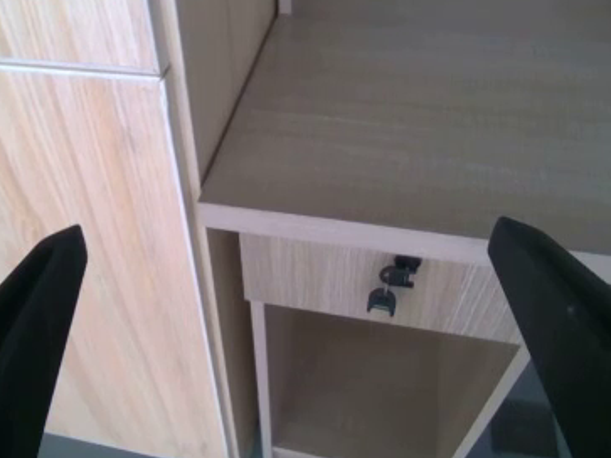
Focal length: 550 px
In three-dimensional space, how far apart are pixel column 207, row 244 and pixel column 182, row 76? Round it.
6 in
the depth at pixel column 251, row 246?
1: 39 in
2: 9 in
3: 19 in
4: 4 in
3: 19 in
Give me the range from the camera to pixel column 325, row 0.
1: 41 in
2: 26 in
2: 26 in
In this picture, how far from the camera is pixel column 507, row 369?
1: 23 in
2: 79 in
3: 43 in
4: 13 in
1: 23 in
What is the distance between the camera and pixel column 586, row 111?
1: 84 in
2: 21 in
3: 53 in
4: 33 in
2: 21 in
